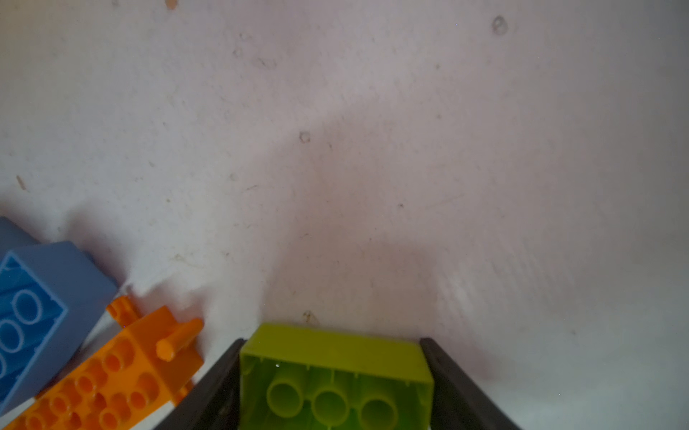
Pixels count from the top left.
What distance separates the spot at (318, 109) from the spot at (82, 48)? Measure in centimetres. Answer in a sentence.
I get 10.7 centimetres.
Estimate the camera's range to the spot at (268, 274). Measure in centimetres. Tell me briefly.
Roughly 10.3 centimetres.
Depth to the spot at (82, 48), please. Measure in centimetres. Tell me briefly.
10.4 centimetres.
